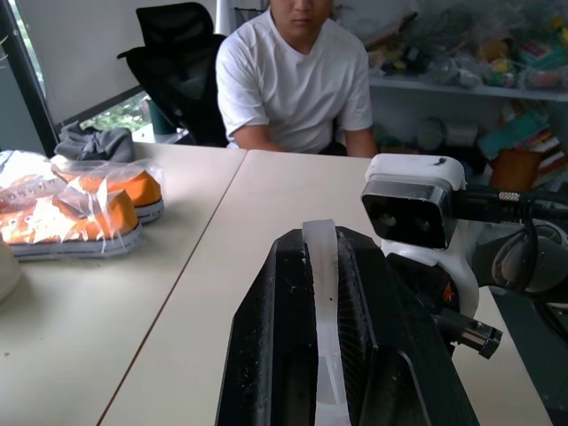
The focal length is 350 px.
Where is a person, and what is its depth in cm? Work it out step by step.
Position in the image: (293, 80)
Edges: (216, 78), (368, 78)
Apparent span = 368 - 216 = 152 px
Real span ≈ 44.9 cm
Distance from the camera = focal length * real span / apparent span = 350 * 44.9 / 152 = 103.4 cm
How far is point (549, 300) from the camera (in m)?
0.28
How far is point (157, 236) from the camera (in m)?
0.49
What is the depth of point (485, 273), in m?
0.27
